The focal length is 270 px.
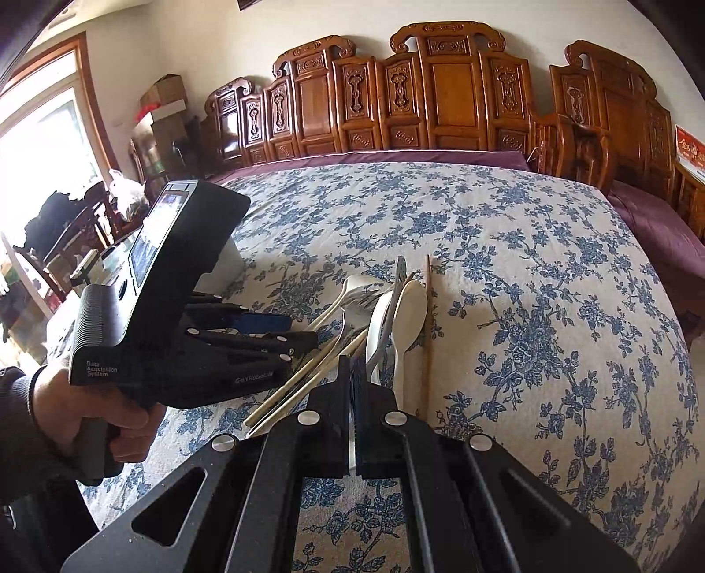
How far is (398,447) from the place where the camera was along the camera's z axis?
2.77 inches

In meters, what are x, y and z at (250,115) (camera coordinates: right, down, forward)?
(-0.627, -1.142, 1.337)

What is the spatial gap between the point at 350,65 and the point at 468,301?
52.96 inches

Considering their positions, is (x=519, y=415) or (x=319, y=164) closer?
(x=519, y=415)

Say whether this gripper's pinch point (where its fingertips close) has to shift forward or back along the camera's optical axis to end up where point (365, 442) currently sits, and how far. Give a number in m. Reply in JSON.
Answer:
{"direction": "back", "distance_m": 0.057}

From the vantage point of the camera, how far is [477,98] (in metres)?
0.813

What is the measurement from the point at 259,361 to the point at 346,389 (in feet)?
0.196

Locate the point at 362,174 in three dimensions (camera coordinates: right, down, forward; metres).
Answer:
(0.025, -0.260, 0.535)

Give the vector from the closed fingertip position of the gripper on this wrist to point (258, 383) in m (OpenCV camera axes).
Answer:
(-0.049, 0.008, 0.000)

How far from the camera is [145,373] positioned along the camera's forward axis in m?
0.090

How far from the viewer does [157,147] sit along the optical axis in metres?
1.363

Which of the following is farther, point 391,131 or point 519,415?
point 391,131

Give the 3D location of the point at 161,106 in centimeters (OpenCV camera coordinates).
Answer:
(-139.0, -139.5, 123.8)

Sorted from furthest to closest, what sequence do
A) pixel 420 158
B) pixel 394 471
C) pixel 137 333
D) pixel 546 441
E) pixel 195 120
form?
pixel 195 120 > pixel 420 158 > pixel 546 441 > pixel 137 333 > pixel 394 471

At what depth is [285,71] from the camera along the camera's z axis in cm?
108.6

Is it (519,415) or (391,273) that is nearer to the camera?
(519,415)

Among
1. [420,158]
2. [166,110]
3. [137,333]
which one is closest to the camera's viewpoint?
[137,333]

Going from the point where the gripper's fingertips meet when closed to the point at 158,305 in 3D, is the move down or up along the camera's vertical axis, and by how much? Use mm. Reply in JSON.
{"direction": "up", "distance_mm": 33}

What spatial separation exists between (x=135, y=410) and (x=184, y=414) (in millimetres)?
122

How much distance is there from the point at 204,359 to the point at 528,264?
0.994ft

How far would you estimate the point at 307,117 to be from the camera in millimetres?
1203

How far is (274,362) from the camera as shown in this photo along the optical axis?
0.140 meters

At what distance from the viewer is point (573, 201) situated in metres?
0.336

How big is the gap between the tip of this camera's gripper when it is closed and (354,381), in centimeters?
2.4

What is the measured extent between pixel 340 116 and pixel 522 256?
1.242 metres

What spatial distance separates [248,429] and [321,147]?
1.404 meters

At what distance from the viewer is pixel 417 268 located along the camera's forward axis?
27.6cm
